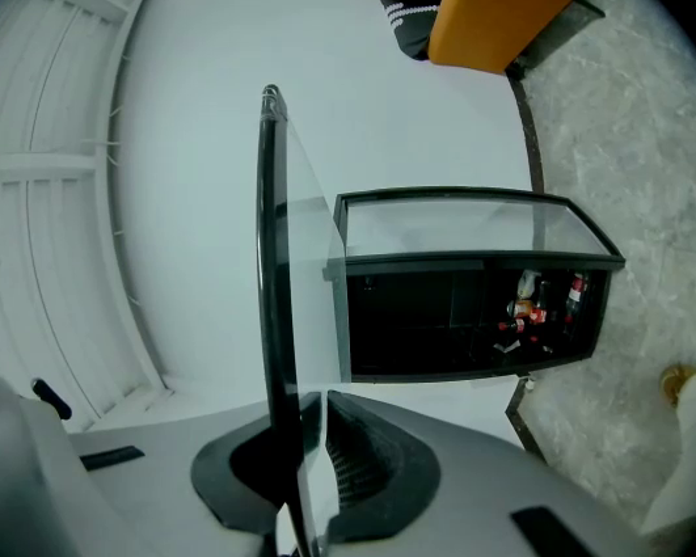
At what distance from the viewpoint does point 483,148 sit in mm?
730

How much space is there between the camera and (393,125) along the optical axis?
2.437ft

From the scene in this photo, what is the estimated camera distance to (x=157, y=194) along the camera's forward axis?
2.889 feet

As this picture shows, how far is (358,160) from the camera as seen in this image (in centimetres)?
79.0

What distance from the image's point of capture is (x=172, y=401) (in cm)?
106.7

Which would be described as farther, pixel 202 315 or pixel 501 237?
pixel 202 315

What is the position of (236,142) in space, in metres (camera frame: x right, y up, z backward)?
(-0.534, 0.694, -0.793)

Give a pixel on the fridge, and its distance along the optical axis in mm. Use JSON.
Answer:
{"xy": [469, 230], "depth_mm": 806}

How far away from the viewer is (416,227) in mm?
816

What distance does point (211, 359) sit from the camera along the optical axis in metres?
1.105

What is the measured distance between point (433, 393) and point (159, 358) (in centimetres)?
213.9

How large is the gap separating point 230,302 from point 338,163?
35.86 inches

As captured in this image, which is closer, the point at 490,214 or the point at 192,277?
the point at 490,214

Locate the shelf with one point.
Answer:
(274, 240)

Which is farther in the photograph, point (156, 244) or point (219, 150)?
point (156, 244)

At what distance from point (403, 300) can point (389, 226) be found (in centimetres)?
31.2

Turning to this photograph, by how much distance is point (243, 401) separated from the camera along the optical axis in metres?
1.157

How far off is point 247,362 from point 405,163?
136.8 cm

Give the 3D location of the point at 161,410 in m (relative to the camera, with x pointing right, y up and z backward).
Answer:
(-1.426, -1.029, -0.951)
